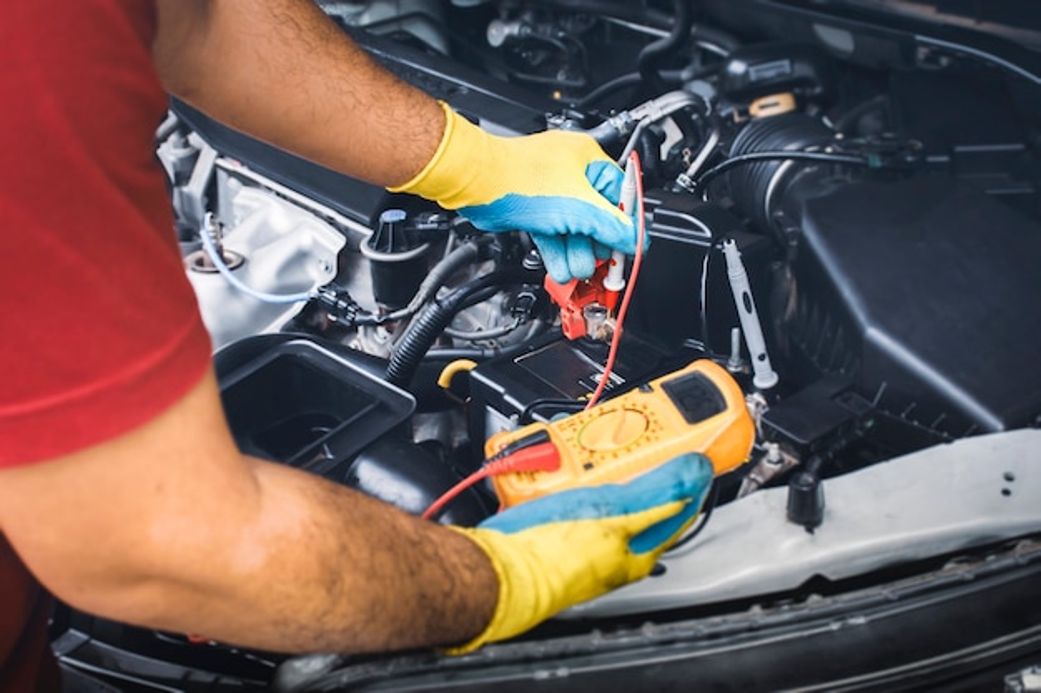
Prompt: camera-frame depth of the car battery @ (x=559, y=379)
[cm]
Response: 117 cm

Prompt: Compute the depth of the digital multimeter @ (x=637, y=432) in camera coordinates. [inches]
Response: 41 in

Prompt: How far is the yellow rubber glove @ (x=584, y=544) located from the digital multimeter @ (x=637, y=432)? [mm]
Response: 118 mm

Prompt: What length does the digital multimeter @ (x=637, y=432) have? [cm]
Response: 18 cm

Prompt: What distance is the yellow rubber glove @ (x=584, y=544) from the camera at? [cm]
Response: 96 cm

